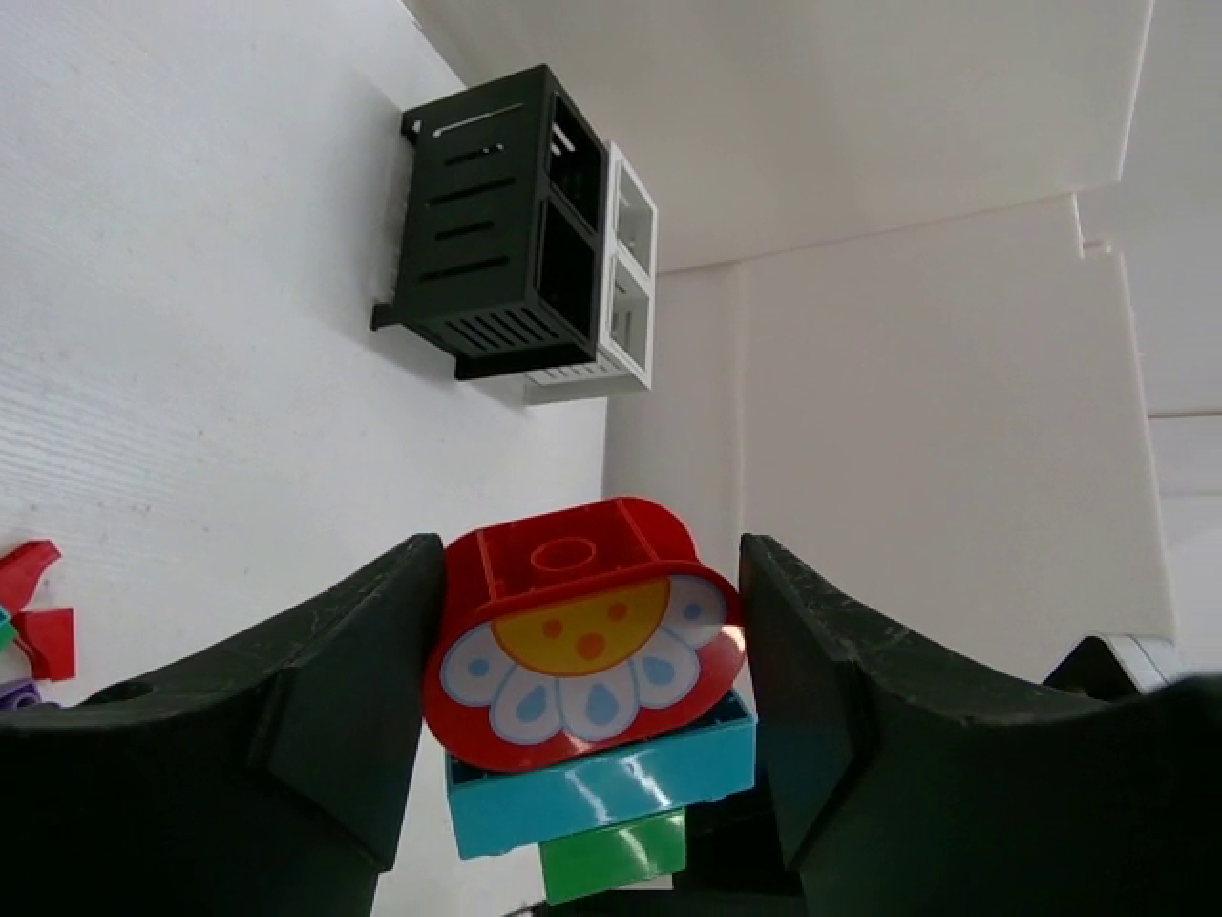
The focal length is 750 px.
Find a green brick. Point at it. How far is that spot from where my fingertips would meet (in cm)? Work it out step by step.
Where the fingertips would meet: pixel (587, 550), depth ≈ 14.9 cm
Green brick: pixel (646, 849), depth ≈ 16.0 cm
Ahead = object depth − fingertip depth = 16.0 − 14.9 = 1.1 cm
Right of the fingertips ≈ 1.2 cm
Down from the fingertips ≈ 6.6 cm
Distance = √(ahead² + right² + down²) = √(1.1² + 1.2² + 6.6²) = 6.8 cm
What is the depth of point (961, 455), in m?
0.770
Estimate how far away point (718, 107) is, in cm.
71.4
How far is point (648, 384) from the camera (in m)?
0.668
